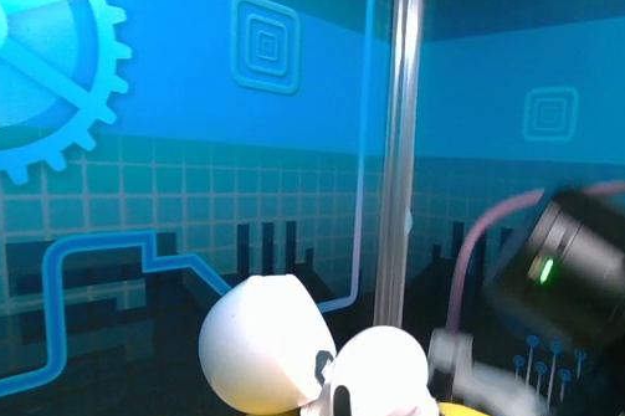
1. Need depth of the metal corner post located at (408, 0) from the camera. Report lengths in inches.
Maybe 31.8 inches.
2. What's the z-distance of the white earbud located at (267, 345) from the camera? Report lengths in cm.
The camera is 6.6 centimeters from the white earbud located at (267, 345).
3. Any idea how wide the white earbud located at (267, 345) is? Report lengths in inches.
Something like 0.8 inches.
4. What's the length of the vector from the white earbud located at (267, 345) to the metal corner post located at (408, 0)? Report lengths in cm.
That's roughly 86.8 centimeters.
